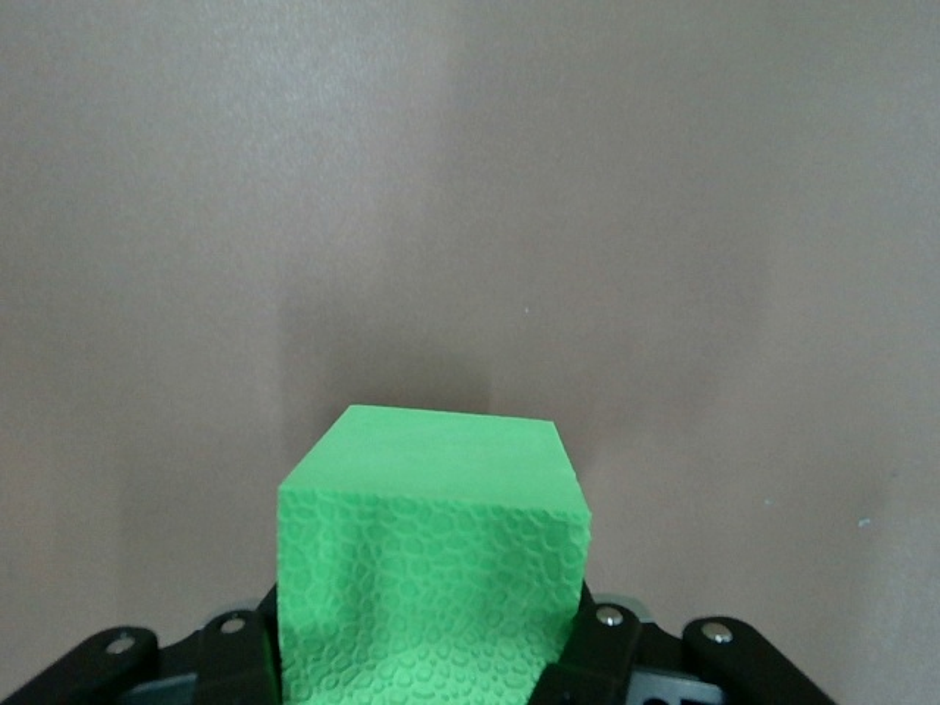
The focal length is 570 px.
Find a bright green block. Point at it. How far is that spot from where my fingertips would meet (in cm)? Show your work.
Where the fingertips would meet: pixel (436, 561), depth ≈ 16.4 cm
Bright green block: pixel (435, 528), depth ≈ 10.0 cm
Forward = object depth - fingertip depth = 10.0 - 16.4 = -6.4 cm
Right of the fingertips ≈ 0.4 cm
Down from the fingertips ≈ -2.9 cm
Total distance = sqrt(forward^2 + right^2 + down^2) = sqrt((-6.4)^2 + 0.4^2 + (-2.9)^2) = 7.0 cm
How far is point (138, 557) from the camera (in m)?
0.175
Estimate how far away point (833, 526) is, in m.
0.195
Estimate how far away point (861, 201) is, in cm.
17.8
